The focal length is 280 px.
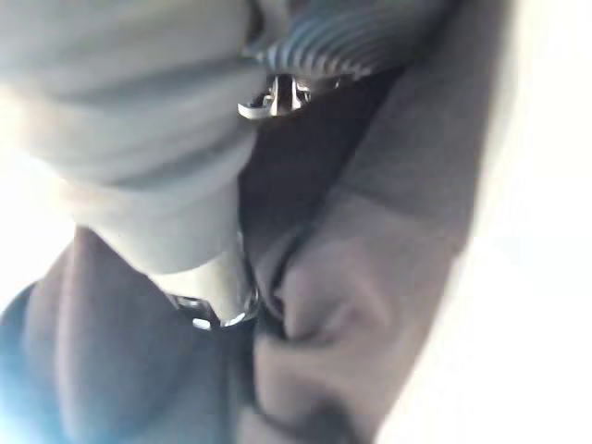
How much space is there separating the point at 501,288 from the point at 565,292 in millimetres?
38

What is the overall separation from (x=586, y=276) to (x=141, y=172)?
280 millimetres

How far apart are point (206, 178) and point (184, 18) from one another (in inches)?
1.92

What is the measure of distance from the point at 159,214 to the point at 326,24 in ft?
0.404

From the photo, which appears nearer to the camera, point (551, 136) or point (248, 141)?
point (248, 141)

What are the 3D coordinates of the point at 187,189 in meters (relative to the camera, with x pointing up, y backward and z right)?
(0.016, -0.102, -0.037)

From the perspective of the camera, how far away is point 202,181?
0.104 metres

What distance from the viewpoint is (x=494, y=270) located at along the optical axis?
8.87 inches

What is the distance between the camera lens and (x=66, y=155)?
3.16 inches

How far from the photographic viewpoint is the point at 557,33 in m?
0.170

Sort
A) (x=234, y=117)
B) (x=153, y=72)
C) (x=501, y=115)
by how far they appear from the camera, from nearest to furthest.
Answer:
1. (x=153, y=72)
2. (x=234, y=117)
3. (x=501, y=115)

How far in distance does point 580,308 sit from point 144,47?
0.961 ft

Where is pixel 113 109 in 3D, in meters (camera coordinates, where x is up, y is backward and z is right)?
(0.032, -0.073, -0.046)

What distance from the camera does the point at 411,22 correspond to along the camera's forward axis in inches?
5.84

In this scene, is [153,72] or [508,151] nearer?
[153,72]

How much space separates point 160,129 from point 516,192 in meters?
0.242

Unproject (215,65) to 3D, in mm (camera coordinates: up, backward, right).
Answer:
(48, -81, -21)

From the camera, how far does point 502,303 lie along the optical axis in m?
0.223

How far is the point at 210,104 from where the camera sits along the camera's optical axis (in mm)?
87

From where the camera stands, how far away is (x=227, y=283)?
0.131m

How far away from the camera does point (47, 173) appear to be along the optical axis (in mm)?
90

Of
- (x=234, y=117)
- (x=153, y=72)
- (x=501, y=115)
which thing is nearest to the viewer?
(x=153, y=72)

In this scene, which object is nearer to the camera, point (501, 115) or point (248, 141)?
point (248, 141)
